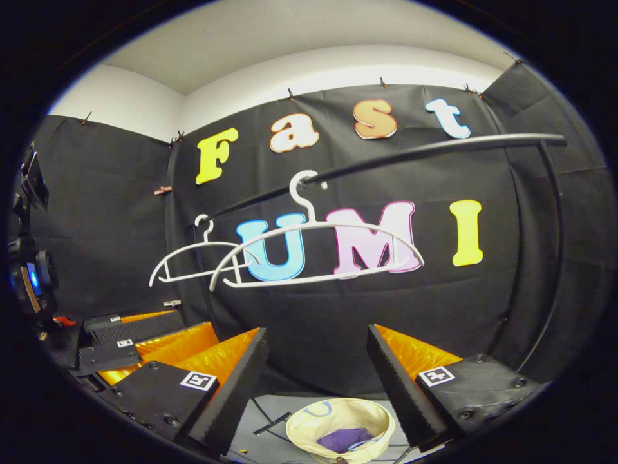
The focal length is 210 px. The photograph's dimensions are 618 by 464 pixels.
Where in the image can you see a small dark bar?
(273,422)

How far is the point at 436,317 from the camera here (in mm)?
652

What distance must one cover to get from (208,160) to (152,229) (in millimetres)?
525

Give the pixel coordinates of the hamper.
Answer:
(344, 422)

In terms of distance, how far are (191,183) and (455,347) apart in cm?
159.9

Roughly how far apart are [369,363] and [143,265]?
49.24 inches

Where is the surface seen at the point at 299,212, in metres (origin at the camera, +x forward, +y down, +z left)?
(0.804, -0.085, 0.039)

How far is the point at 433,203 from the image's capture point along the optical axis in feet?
2.28

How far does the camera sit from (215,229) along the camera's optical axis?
2.931 feet

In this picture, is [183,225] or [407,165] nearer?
[407,165]

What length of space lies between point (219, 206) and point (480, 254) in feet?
3.87

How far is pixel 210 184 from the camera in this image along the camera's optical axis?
3.025 feet

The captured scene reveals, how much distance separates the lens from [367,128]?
768 millimetres

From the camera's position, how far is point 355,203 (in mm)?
763

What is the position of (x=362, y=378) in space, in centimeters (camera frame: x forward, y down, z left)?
(73.0, 79.7, -25.2)

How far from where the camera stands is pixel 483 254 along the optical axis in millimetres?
622

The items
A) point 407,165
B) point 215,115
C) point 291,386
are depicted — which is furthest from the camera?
point 215,115

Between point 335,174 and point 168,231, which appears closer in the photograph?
point 335,174

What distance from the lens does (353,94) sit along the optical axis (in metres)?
0.78
